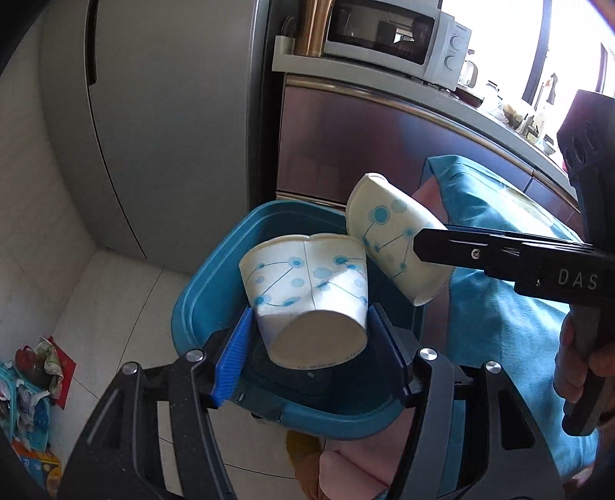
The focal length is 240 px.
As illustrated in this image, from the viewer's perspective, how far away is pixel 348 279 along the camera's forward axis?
0.390 ft

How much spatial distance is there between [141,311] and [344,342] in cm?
98.9

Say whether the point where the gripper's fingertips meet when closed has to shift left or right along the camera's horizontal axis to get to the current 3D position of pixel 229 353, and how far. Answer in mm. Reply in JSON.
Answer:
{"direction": "left", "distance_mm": 30}

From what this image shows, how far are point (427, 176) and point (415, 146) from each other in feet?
0.47

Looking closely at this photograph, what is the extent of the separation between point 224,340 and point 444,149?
586 millimetres

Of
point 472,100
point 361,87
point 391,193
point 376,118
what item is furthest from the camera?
point 472,100

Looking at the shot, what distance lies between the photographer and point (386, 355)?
0.08 meters

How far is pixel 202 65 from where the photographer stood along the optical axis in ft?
1.04

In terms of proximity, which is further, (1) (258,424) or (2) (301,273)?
(1) (258,424)

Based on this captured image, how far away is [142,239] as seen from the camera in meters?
0.75

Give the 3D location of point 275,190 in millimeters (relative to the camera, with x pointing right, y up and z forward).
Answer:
(-96, 163, 645)

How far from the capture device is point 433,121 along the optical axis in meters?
0.42

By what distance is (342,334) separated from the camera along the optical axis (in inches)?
4.22

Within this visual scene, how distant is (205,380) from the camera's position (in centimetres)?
6.6

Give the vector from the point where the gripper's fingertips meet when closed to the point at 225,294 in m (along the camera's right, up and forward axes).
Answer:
(-0.083, -0.010, 0.087)

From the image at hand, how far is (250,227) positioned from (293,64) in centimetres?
38.8

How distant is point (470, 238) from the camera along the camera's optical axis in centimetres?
10.8

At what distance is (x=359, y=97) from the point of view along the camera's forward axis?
42.0cm

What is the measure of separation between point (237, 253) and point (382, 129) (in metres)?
0.43

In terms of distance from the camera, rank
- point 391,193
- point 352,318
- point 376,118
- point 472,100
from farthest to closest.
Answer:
point 472,100, point 376,118, point 391,193, point 352,318

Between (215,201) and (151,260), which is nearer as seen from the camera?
(215,201)

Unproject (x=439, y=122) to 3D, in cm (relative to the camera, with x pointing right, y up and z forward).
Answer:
(29.1, 28.3, 42.1)

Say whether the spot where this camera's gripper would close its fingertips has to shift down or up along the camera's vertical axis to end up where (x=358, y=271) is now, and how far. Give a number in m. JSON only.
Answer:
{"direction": "up", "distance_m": 0.022}

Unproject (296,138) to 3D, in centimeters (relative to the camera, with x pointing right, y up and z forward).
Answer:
(-3.3, 26.1, 51.8)

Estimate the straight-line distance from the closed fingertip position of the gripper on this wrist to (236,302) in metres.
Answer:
0.14

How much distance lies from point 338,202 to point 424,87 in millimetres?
382

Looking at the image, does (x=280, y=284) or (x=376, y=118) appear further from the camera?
(x=376, y=118)
